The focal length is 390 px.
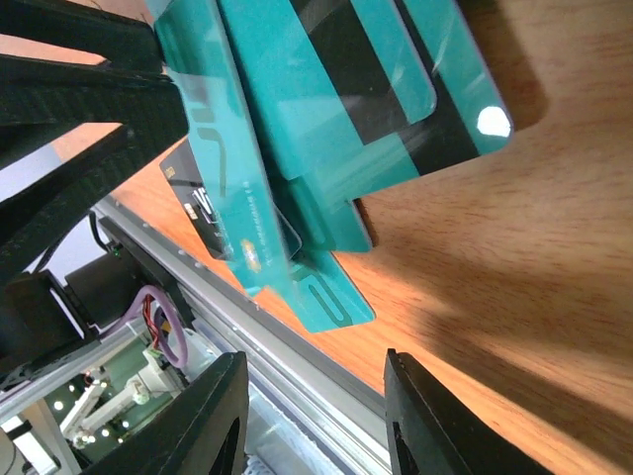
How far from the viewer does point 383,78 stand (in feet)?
0.200

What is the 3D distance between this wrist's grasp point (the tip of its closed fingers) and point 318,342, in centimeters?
6.1

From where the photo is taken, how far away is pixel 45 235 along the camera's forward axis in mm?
98

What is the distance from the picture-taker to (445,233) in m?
0.074

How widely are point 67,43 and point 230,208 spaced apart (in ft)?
0.213

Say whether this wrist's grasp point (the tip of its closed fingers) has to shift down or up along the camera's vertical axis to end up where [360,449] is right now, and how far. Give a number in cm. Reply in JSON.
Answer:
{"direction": "down", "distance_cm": 6.8}

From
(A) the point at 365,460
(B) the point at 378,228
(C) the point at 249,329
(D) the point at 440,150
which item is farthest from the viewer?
(C) the point at 249,329

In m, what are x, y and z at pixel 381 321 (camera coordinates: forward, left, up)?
(0.110, -0.019, -0.024)

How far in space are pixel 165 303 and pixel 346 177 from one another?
289 mm

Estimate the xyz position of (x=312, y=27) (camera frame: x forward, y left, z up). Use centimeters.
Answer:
(6.6, 0.0, 3.6)

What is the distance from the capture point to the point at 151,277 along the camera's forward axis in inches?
13.40

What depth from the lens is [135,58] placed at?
0.384ft

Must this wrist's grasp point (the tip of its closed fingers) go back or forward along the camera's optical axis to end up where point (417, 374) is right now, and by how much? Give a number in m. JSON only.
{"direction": "back", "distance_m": 0.017}

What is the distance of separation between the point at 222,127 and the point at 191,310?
26.4 centimetres

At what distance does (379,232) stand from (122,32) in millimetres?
93

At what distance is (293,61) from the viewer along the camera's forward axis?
75 millimetres

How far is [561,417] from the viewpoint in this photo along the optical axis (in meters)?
0.077

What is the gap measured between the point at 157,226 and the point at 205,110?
181 mm

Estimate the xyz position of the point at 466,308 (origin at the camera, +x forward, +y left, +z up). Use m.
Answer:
(0.081, -0.032, -0.015)

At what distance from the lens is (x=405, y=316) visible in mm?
99

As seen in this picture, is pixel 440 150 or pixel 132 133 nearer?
pixel 440 150

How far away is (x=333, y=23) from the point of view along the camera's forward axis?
62mm

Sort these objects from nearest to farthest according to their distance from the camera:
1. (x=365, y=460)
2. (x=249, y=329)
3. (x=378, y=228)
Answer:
(x=378, y=228), (x=365, y=460), (x=249, y=329)

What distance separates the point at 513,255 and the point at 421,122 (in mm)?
27

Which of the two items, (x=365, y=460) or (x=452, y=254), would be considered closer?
(x=452, y=254)

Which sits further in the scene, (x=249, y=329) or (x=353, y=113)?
(x=249, y=329)

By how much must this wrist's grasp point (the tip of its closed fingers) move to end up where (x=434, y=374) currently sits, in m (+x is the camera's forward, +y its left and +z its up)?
(0.008, -0.032, -0.004)
